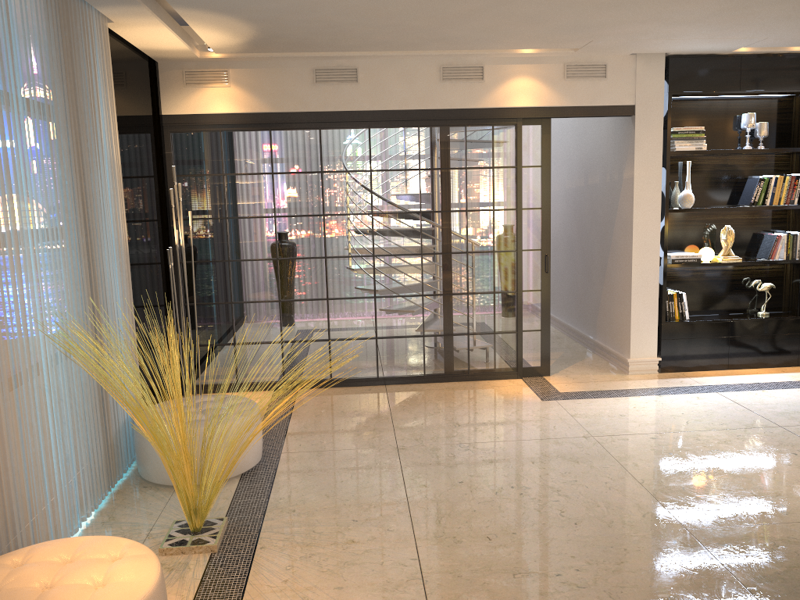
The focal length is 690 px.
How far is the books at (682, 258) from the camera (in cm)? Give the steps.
Endpoints: (667, 257), (701, 256)
Physical size ≈ 29.4 cm
Size in pixels = √((701 - 667)² + (257 - 256)²) = 34 px
Depth = focal length · physical size / size in pixels = 690 · 29.4 / 34 = 596.6 cm
